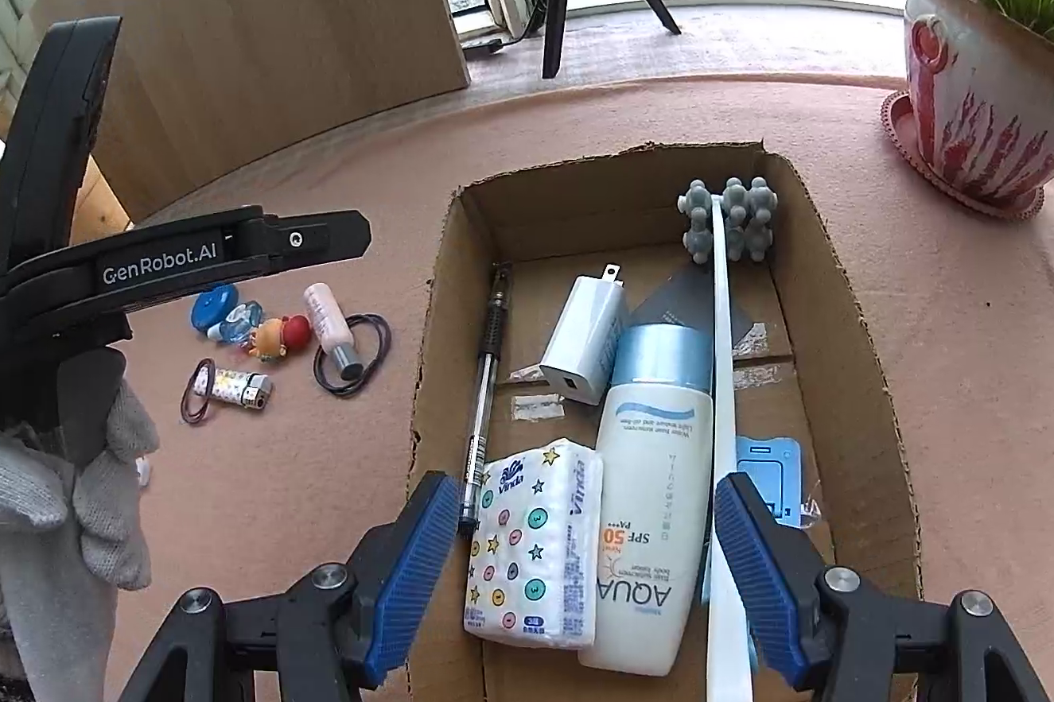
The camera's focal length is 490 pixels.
Hauling the tissue pack over to the patterned lighter, which side of the tissue pack is the trailing side, right or left?
A: left B: right
Answer:
B
To keep the patterned lighter from colliding with the long-handled massage roller, which sideways direction in the image should it not be moved, right or left?
A: right B: left
Answer:
A
Suppose you trimmed away the right half of the picture. Would most of the long-handled massage roller remain?
A: yes B: no
Answer:
B
Leaving out the nearer of the patterned lighter and the white sunscreen bottle located at [650, 517] to the camera, is the patterned lighter the one left?
A: no B: yes
Answer:
B
If the patterned lighter were moved to exactly where the long-handled massage roller is, would it look bigger in the photo?
A: no B: yes
Answer:
B
